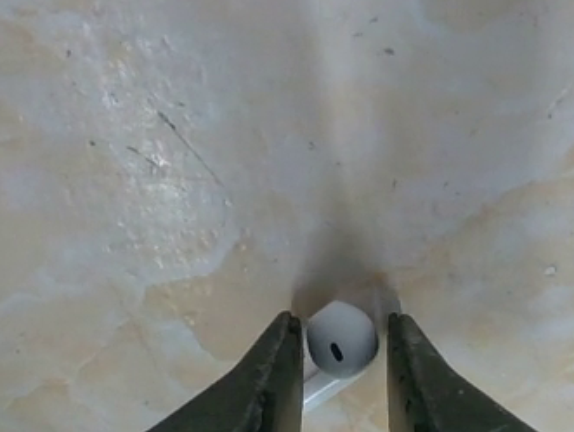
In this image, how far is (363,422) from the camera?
162 millimetres

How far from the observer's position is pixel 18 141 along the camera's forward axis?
144 millimetres

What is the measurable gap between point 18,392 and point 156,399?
0.036 m

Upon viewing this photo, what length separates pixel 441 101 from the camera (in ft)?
0.417

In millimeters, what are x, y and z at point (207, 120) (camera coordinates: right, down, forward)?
(-15, -19, 136)

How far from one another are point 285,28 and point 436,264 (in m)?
0.057

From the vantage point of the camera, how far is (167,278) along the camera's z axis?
15.3cm

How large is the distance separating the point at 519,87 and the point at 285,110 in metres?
0.044

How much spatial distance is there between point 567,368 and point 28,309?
0.125 meters

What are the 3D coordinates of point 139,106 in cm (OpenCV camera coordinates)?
(-2.9, -2.1, 13.7)

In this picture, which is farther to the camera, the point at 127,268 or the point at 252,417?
the point at 127,268

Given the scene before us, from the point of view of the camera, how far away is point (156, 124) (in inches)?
5.42

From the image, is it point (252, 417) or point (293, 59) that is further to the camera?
point (293, 59)

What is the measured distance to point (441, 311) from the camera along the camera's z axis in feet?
0.479

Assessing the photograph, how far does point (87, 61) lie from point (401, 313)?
0.081 metres

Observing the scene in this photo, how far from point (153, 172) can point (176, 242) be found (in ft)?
0.053

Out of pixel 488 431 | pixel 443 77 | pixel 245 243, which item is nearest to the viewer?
pixel 488 431

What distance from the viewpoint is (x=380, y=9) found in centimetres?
12.2

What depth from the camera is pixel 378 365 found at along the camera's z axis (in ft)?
0.505

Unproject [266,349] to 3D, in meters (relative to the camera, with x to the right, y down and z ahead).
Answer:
(-0.004, 0.024, 0.122)

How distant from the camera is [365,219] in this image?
0.458ft

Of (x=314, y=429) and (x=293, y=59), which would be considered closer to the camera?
(x=293, y=59)

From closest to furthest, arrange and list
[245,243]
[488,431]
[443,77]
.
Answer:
[488,431] → [443,77] → [245,243]
